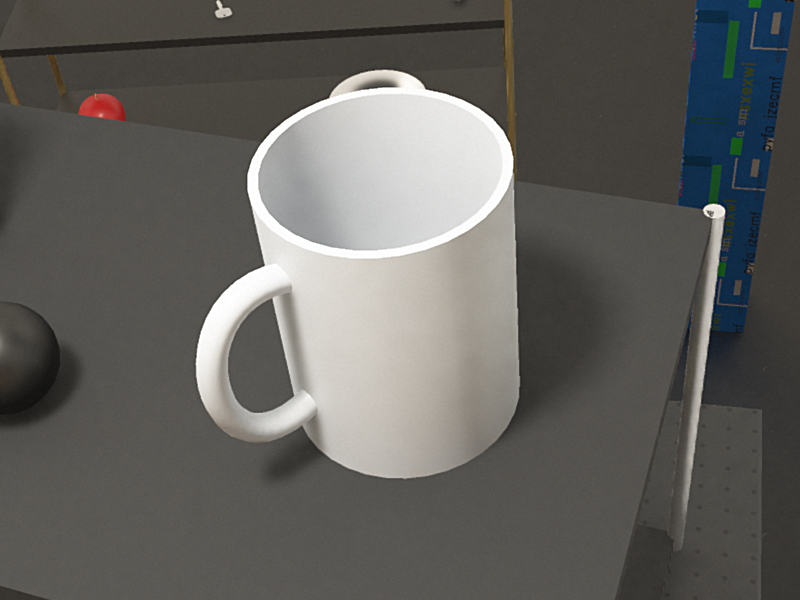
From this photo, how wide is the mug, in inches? 3.6
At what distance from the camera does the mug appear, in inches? 15.2
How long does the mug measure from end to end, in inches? 5.3
